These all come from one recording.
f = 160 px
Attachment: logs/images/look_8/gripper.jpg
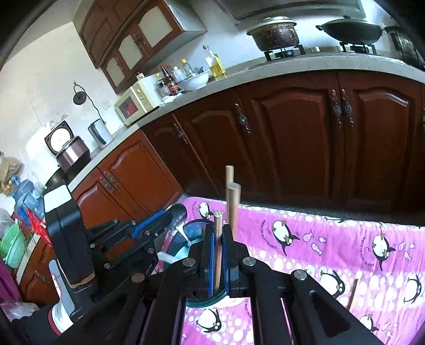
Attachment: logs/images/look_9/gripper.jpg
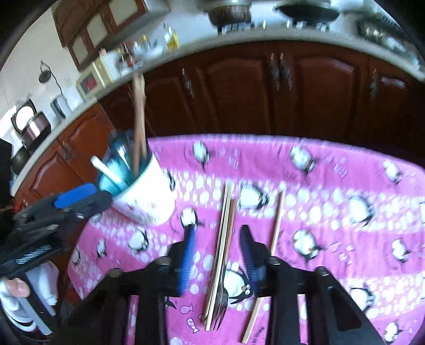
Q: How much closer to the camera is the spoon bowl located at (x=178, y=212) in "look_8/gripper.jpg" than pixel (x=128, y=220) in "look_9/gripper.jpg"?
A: 9.3 cm
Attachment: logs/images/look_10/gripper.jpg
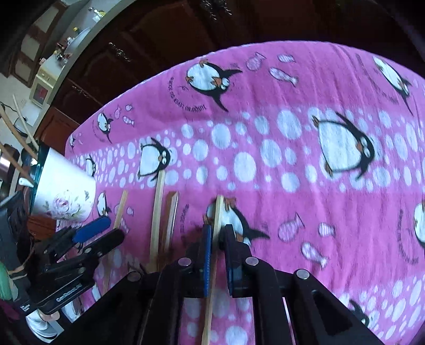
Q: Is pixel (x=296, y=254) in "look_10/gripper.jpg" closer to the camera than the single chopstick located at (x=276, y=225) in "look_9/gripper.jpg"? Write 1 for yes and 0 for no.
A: 1
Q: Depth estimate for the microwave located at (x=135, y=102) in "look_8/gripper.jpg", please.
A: 110.0 cm
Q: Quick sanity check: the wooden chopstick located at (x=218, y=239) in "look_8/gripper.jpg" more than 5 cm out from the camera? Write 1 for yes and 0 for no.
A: 1
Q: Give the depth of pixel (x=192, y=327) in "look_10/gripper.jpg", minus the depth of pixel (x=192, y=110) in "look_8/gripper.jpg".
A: -63.7 cm
